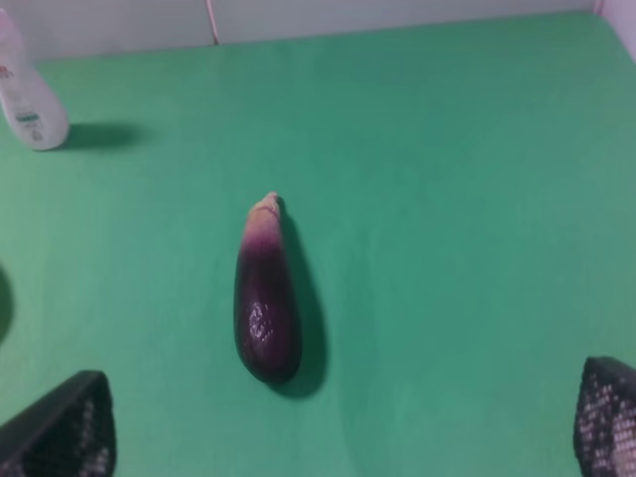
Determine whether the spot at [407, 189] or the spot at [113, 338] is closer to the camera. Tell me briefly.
Going with the spot at [113, 338].

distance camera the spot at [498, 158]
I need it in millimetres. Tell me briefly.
Estimated at 530 mm.

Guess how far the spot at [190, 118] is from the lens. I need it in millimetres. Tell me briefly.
590 mm from the camera.

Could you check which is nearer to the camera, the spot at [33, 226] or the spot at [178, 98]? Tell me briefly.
The spot at [33, 226] is nearer.

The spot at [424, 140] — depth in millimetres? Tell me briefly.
The depth is 551 mm.

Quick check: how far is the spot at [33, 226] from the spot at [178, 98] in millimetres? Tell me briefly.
Roughly 198 mm in a straight line.

